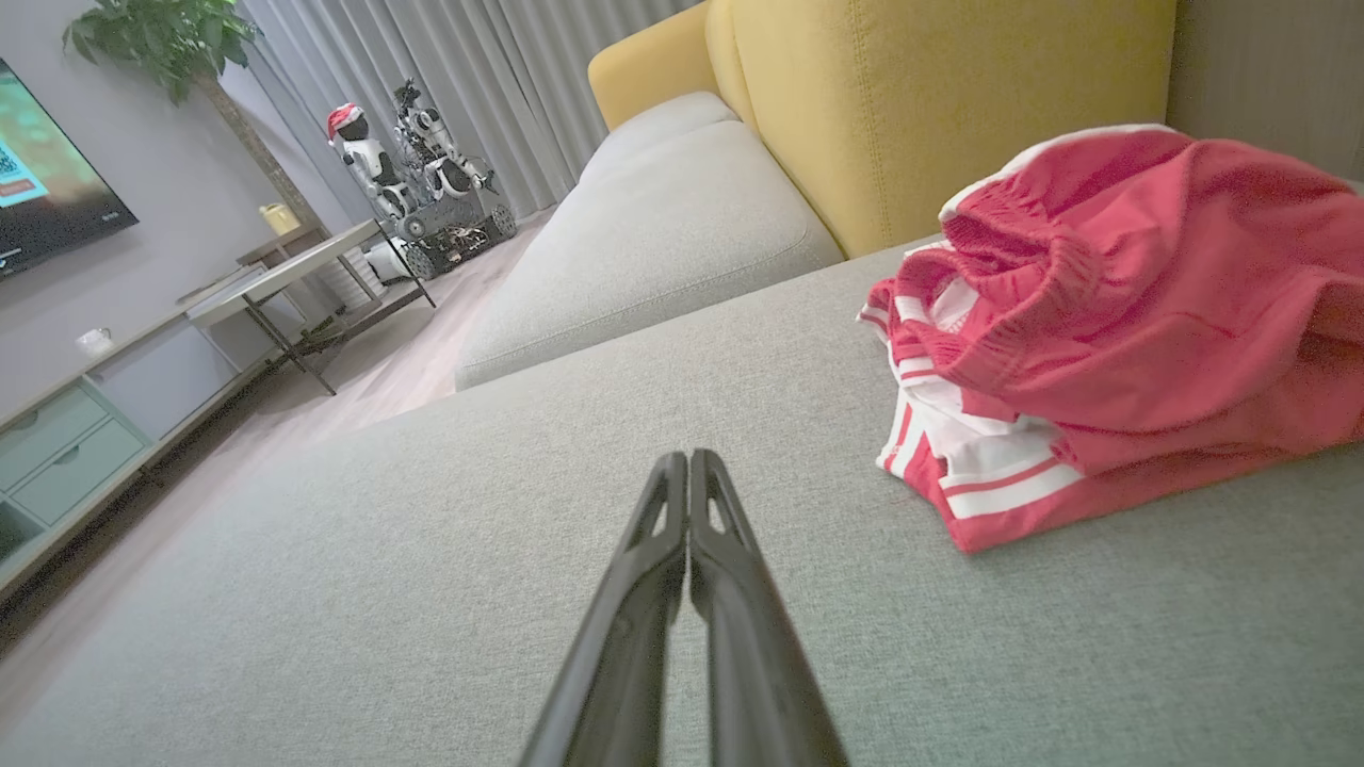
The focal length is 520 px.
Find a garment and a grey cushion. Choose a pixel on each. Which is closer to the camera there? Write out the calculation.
Garment: at (1120, 328), depth: about 16.9 cm
Grey cushion: at (338, 632), depth: about 29.9 cm
Depths: 16.9 < 29.9
Answer: garment
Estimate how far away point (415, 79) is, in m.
3.206
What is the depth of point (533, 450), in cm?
36.6
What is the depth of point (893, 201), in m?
0.543
